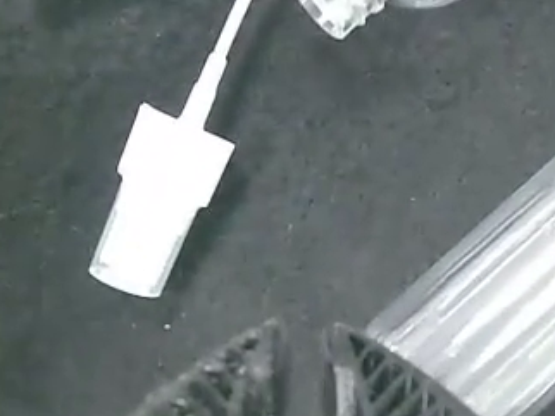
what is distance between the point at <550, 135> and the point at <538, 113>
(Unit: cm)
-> 0.7 cm
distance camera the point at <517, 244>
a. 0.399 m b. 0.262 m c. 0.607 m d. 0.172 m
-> d
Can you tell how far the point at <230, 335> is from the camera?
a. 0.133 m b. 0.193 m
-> b
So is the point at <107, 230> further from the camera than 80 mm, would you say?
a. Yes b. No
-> a
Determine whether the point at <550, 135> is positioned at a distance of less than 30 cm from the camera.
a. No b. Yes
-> b
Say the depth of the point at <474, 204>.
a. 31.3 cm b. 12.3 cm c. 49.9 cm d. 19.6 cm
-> d
